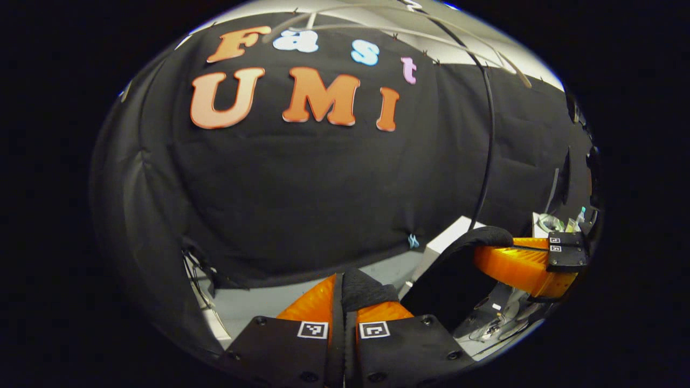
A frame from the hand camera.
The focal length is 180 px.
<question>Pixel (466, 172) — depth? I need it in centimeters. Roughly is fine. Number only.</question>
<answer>78</answer>
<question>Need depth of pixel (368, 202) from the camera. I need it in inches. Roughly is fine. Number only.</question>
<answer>33</answer>
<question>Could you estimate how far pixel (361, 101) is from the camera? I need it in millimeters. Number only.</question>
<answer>625</answer>
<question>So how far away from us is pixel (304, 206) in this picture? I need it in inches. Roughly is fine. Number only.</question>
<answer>30</answer>
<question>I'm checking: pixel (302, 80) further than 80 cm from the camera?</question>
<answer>no</answer>
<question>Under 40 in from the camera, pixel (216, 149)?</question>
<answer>yes</answer>
